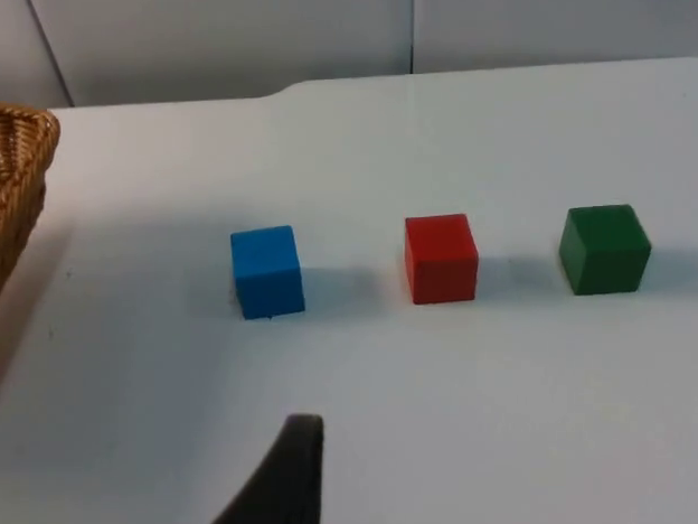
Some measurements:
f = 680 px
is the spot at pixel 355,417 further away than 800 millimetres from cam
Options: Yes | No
No
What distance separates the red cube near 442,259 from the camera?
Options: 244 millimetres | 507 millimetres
507 millimetres
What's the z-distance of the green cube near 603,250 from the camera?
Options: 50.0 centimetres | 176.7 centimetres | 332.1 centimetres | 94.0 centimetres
50.0 centimetres
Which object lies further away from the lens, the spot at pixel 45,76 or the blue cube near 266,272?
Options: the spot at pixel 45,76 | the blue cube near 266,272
the spot at pixel 45,76
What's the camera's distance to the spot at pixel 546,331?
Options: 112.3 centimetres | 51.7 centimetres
51.7 centimetres
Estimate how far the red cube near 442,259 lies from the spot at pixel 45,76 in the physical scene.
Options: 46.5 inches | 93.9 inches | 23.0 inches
23.0 inches
